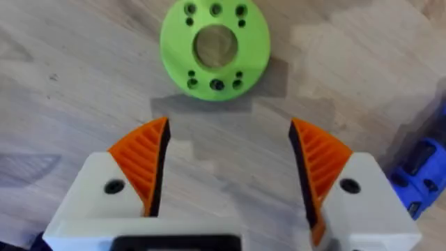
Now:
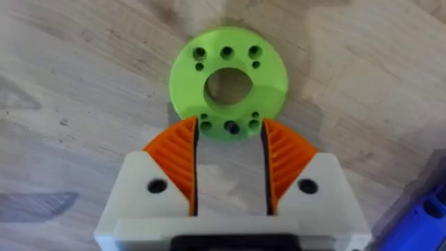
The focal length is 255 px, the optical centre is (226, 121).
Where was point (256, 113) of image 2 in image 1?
[240, 73]
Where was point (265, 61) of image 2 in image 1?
[250, 21]
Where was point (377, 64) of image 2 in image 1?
[350, 36]
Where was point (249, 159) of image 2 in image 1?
[232, 125]
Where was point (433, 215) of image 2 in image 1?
[401, 184]
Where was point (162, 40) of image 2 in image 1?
out of view
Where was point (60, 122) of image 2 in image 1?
[50, 76]
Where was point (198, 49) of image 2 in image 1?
[189, 4]
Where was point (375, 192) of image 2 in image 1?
hidden
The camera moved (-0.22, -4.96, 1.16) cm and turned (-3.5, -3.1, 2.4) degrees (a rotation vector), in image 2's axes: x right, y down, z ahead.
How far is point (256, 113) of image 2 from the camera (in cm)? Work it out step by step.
In image 1: (240, 73)
Lens distortion: small
Without the rotation = (240, 73) rotated by (3.5, 3.1, -2.4) degrees = (252, 56)
Shift in y = 56 - 113 = -57 px
Pixels from centre = 56 - 121 = -65 px
Depth = (focal length * move down - pixels from centre * move ahead) / shift = (255 * (-4.96) - (-65) * 1.16) / (-57) = (-1264.8 - (-75.4)) / (-57) = -1189.4 / (-57) = 20.9 cm
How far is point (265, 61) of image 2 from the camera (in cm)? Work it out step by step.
In image 1: (250, 21)
Lens distortion: small
Without the rotation = (250, 21) rotated by (3.5, 3.1, -2.4) degrees = (260, 1)
Shift in y = 1 - 61 = -60 px
Pixels from centre = 1 - 121 = -120 px
Depth = (focal length * move down - pixels from centre * move ahead) / shift = (255 * (-4.96) - (-120) * 1.16) / (-60) = (-1264.8 - (-139.2)) / (-60) = -1125.6 / (-60) = 18.8 cm
